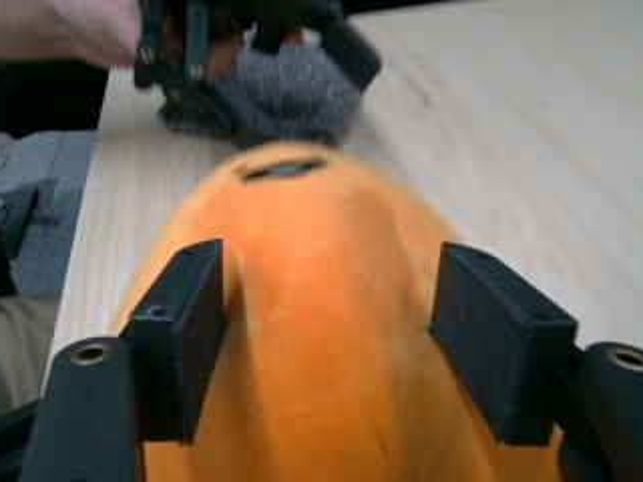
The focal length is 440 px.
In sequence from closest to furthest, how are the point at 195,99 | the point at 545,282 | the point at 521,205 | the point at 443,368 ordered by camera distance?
1. the point at 443,368
2. the point at 195,99
3. the point at 545,282
4. the point at 521,205

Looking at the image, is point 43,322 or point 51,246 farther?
point 51,246

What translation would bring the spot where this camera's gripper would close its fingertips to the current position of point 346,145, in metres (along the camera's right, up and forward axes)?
(0.017, 0.074, 0.200)

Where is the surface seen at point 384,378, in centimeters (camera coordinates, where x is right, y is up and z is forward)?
(1.3, -2.8, 9.0)

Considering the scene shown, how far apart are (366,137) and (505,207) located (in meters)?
0.11

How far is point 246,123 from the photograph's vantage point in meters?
0.20

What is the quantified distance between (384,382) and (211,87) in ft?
0.53

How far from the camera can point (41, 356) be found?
11.29 inches

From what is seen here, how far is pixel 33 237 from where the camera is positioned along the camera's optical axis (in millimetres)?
1179

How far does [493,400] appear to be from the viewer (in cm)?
7.9

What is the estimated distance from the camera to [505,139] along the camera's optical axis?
315mm

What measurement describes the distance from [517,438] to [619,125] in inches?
12.85

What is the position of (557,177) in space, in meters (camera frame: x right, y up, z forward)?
(0.147, 0.040, 0.285)

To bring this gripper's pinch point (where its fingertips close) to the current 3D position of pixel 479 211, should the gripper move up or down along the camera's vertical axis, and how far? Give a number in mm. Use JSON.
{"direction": "up", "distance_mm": 24}

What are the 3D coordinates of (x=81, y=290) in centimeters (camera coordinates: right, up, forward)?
(-12.9, -2.6, 22.5)

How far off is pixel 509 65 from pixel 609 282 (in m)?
0.24

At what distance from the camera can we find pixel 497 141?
1.029 feet

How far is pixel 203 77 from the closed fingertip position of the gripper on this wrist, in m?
0.13

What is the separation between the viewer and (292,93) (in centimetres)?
31.9

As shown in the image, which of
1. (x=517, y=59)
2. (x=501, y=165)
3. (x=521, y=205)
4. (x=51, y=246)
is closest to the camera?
(x=521, y=205)

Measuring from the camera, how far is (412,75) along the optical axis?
0.38 meters

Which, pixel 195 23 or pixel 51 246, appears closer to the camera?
pixel 195 23

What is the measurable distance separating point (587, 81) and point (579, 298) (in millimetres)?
234

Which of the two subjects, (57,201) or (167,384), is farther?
(57,201)

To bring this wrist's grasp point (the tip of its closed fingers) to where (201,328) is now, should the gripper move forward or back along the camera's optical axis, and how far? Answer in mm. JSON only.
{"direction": "back", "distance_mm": 33}

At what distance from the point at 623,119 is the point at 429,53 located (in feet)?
0.55

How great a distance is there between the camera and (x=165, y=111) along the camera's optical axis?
333 millimetres
